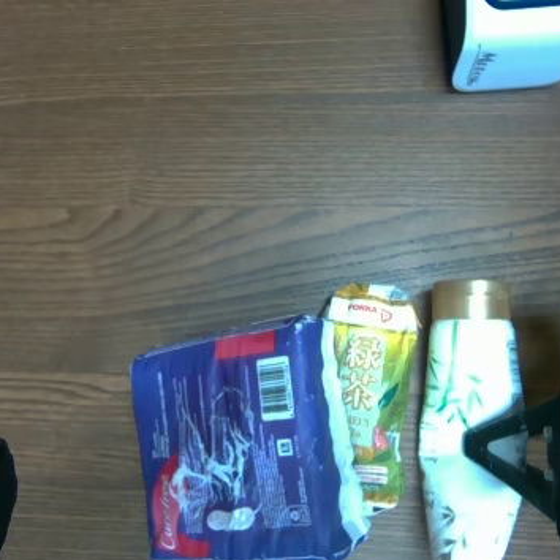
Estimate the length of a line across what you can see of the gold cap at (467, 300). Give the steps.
Physical size ≈ 4.7 cm
Edge pixels: (432, 300), (510, 300)
Apparent size = 510 - 432 = 78 px
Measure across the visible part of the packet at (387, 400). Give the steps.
Physical size ≈ 12.6 cm
Edge pixels: (364, 283), (404, 481)
Apparent size = sqrt((404 - 364)^2 + (481 - 283)^2) = 202 px
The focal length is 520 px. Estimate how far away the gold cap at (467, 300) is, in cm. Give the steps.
Distance from the camera = focal length * physical size / apparent size = 520 * 4.7 / 78 = 31.3 cm
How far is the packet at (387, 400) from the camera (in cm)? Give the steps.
Distance from the camera = focal length * physical size / apparent size = 520 * 12.6 / 202 = 32.4 cm
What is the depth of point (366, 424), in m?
0.306
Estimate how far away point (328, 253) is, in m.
0.372
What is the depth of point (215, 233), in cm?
37.9
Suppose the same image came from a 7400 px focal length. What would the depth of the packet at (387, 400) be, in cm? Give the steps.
Distance from the camera = focal length * physical size / apparent size = 7400 * 12.6 / 202 = 461.6 cm
